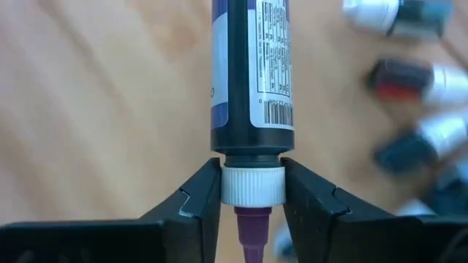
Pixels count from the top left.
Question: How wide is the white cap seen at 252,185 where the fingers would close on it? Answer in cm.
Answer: roughly 1.3 centimeters

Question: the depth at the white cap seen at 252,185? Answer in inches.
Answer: 3.3 inches from the camera.

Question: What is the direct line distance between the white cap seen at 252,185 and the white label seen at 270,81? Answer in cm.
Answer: Roughly 3.8 centimeters.

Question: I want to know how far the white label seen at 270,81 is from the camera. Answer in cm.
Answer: I'd estimate 8.7 centimeters.

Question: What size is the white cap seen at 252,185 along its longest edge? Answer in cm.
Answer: It's about 2.3 centimeters long.

